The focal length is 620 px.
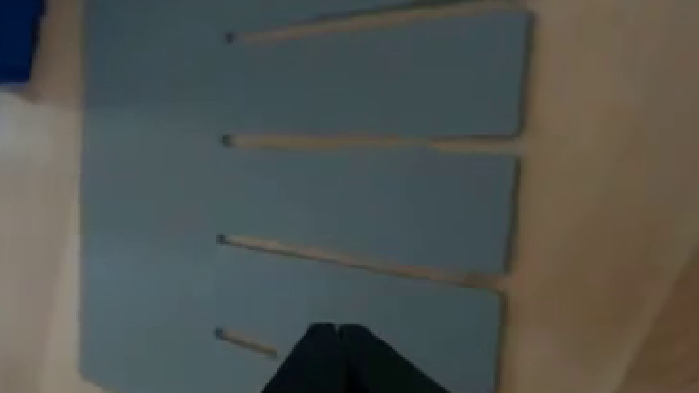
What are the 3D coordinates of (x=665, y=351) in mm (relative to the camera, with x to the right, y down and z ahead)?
(64, 32, 130)

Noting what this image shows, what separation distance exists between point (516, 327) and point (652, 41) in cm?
6.7

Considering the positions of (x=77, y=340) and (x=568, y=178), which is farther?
(x=77, y=340)

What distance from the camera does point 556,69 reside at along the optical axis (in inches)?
5.71

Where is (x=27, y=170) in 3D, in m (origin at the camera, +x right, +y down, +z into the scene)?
(-0.154, -0.013, 0.282)

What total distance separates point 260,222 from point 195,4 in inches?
3.19

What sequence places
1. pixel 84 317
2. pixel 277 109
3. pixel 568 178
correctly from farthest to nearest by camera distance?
pixel 84 317 → pixel 277 109 → pixel 568 178

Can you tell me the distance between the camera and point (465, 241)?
155 millimetres

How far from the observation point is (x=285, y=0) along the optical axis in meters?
0.19

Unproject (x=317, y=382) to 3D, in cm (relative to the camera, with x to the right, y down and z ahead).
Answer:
(-0.4, 2.4, 7.9)

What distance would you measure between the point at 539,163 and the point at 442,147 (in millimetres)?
24

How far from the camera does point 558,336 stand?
5.60 inches

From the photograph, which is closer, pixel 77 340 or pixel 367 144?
pixel 367 144

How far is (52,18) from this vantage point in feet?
0.89

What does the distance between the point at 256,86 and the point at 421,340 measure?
94mm

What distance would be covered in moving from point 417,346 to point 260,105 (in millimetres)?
89

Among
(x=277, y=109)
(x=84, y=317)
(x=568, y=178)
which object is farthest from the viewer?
(x=84, y=317)

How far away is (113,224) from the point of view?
0.791 ft

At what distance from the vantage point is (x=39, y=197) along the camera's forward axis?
27.6 cm

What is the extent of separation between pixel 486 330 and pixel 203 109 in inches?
4.71

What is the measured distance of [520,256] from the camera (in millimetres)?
148

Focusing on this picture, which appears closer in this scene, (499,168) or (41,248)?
(499,168)

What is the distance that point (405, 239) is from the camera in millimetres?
164
